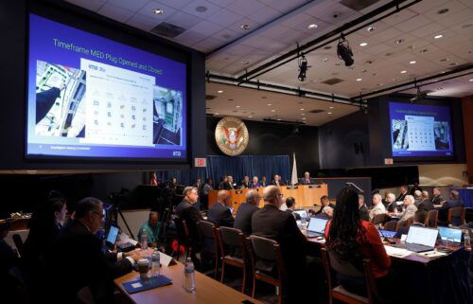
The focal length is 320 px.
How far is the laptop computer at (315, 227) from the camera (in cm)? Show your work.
Opposite edges: (307, 232), (328, 220)
Actual span ≈ 36.2 cm
Span in the image = sqrt((328 - 307)^2 + (232 - 220)^2) = 24 px
Distance from the camera = focal length * actual span / span in the image = 320 * 36.2 / 24 = 482.7 cm
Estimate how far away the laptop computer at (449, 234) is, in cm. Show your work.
Opposite edges: (438, 233), (462, 236)
Actual span ≈ 27.7 cm
Span in the image = sqrt((462 - 438)^2 + (236 - 233)^2) = 24 px
Distance from the camera = focal length * actual span / span in the image = 320 * 27.7 / 24 = 369.3 cm
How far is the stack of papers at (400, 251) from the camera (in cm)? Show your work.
Opposite edges: (384, 246), (413, 252)
Actual span ≈ 30.4 cm
Span in the image = sqrt((413 - 384)^2 + (252 - 246)^2) = 30 px
Distance from the camera = focal length * actual span / span in the image = 320 * 30.4 / 30 = 324.3 cm
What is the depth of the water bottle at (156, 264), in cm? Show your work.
Opposite edges: (155, 249), (155, 275)
Actual span ≈ 22.3 cm
Span in the image = 275 - 249 = 26 px
Distance from the camera = focal length * actual span / span in the image = 320 * 22.3 / 26 = 274.5 cm
